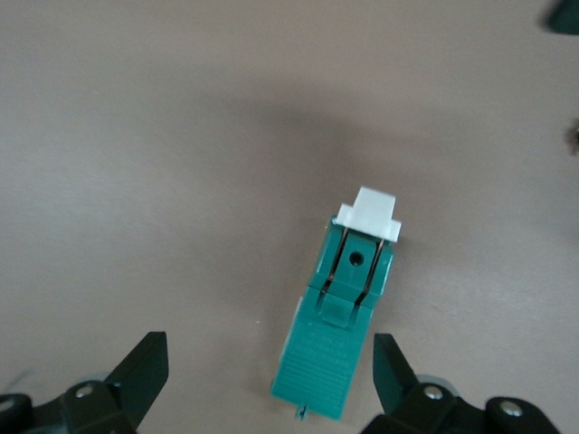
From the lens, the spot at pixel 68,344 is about 0.23 m away.
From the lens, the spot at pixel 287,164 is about 0.27 m away.
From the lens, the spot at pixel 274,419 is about 0.22 m away.
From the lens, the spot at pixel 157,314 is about 0.24 m away.
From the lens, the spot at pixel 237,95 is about 0.29 m away.
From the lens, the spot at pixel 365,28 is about 0.31 m away.
